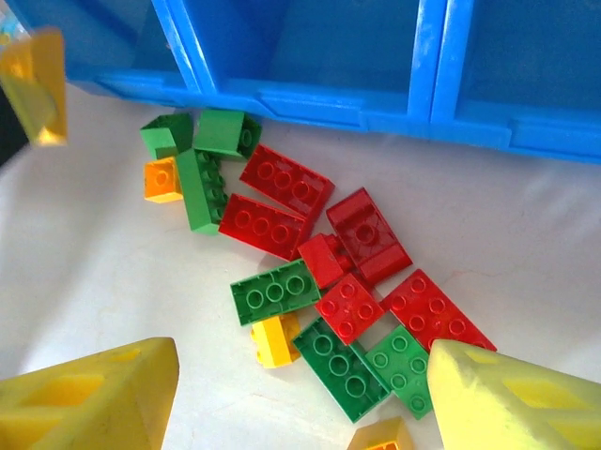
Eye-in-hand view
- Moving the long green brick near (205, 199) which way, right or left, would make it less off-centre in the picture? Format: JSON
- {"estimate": "right"}
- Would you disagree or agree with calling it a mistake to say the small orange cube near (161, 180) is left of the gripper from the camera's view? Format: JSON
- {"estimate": "disagree"}
